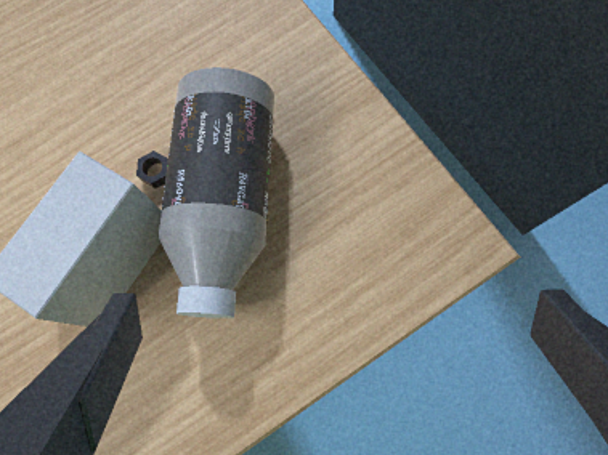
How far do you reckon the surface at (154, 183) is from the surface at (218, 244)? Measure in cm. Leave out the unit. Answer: 8.4
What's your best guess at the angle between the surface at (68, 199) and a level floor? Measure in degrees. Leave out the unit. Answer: 0
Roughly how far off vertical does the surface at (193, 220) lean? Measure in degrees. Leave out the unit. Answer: 81
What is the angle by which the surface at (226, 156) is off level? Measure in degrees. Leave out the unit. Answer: 19
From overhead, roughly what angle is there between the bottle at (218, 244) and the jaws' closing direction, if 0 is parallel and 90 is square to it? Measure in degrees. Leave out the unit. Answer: 87
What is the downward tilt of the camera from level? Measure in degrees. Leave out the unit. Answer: 75
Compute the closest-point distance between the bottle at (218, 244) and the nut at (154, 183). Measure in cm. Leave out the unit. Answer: 1.2
